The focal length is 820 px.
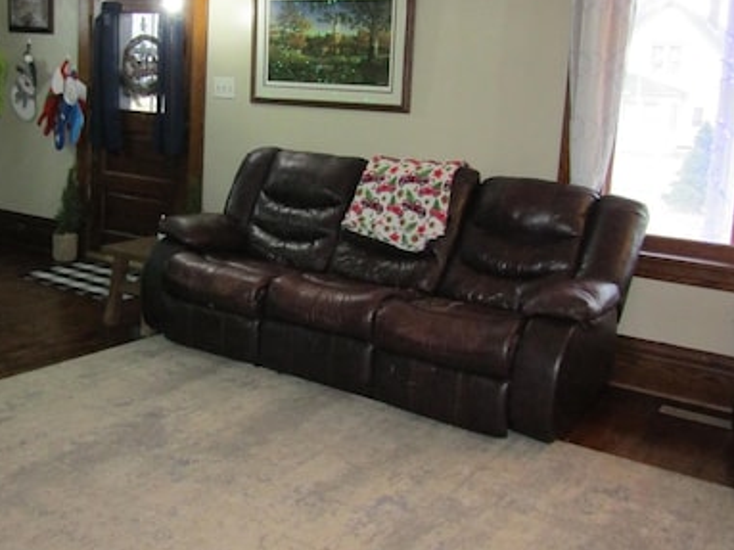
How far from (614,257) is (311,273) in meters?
1.40

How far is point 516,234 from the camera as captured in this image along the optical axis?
151 inches

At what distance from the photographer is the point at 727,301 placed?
386cm

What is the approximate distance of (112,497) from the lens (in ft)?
8.53

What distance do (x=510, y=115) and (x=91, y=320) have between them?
250 centimetres

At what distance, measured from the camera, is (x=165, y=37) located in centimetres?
506

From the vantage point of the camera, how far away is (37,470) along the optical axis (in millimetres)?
2720

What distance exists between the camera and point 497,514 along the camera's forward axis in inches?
107

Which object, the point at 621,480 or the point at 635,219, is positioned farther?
the point at 635,219

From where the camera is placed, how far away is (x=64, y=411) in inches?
126

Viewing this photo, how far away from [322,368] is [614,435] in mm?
1231

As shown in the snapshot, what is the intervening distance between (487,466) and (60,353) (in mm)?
2098

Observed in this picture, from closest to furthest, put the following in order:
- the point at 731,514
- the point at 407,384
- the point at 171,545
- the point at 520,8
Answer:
the point at 171,545 → the point at 731,514 → the point at 407,384 → the point at 520,8

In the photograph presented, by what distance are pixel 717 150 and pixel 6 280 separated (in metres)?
4.13

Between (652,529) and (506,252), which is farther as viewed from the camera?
(506,252)

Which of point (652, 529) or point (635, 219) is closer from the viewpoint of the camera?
point (652, 529)

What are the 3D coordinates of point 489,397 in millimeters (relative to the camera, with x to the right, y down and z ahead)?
(467, 469, 3260)

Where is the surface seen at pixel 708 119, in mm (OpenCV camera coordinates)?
(1562, -721, 3875)

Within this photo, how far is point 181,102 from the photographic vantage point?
202 inches

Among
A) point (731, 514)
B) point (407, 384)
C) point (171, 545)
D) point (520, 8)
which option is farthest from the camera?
point (520, 8)

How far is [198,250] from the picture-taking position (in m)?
4.10

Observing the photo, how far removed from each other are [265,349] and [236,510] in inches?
49.6

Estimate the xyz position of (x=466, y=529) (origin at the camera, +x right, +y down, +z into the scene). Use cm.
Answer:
(30, 78, 262)
